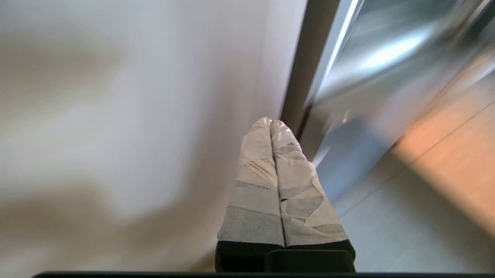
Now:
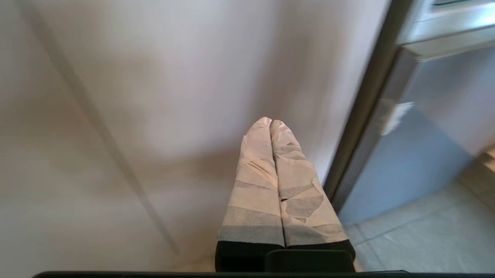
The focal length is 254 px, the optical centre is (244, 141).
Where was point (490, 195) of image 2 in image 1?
[398, 180]
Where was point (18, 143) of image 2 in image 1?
out of view
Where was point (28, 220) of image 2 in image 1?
out of view
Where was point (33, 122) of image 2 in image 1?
out of view
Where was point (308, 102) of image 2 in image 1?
[217, 173]
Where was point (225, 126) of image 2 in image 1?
[120, 228]
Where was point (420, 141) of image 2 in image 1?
[336, 171]
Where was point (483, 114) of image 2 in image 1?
[385, 134]
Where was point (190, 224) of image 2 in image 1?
out of view
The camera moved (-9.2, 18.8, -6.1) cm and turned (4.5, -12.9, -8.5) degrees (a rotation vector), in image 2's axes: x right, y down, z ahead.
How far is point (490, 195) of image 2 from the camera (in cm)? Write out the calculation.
Match in image 1: (398, 180)
Lens distortion: too large to triangulate
Depth ~ 114.4 cm
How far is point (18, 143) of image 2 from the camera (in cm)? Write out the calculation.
Match in image 1: out of view, so can't triangulate
Depth ~ 39.0 cm
